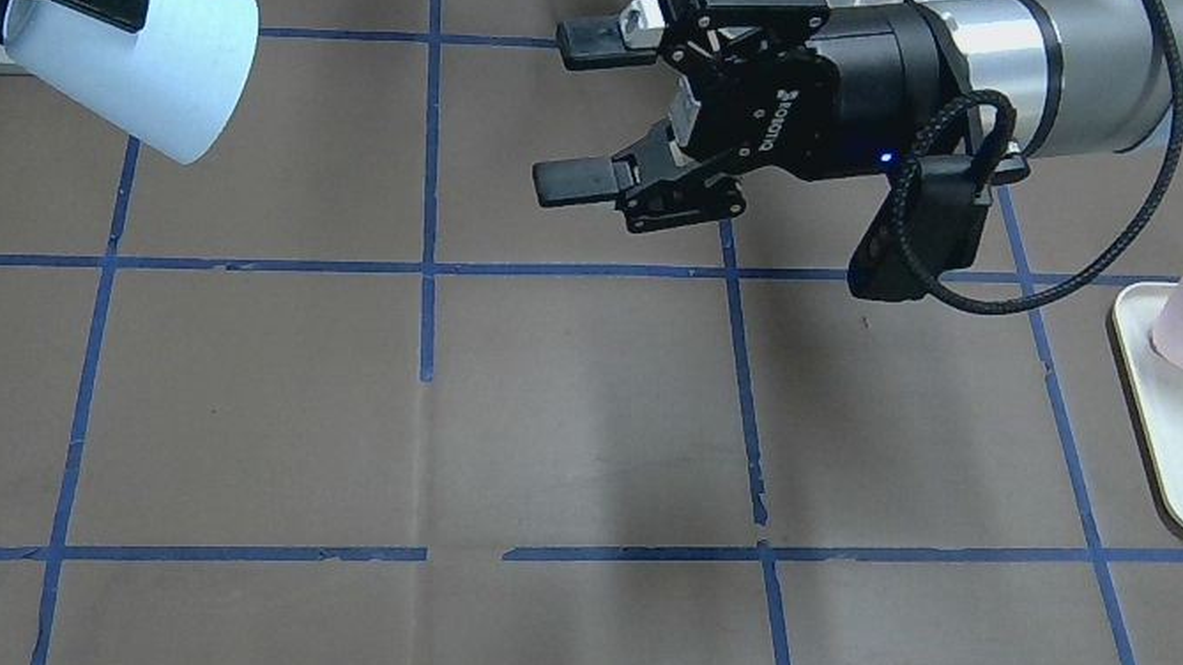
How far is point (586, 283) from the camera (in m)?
0.973
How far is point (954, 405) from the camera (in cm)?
93.6
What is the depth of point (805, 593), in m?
0.852
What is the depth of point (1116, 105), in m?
0.545
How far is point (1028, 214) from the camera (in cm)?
102.6
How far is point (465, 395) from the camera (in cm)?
91.6
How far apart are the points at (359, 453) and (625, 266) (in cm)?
26.3
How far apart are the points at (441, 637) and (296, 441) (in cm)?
18.2
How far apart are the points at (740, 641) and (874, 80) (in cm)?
43.4
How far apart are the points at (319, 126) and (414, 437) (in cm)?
30.5
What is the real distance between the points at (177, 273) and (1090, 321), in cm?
71.9
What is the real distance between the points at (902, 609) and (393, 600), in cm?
35.0
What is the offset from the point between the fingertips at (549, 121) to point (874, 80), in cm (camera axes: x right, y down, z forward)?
13.7, -1.4, -1.3
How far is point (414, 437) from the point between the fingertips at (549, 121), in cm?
40.6
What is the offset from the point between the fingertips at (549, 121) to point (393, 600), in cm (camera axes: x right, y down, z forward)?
-9.9, 26.4, 30.3
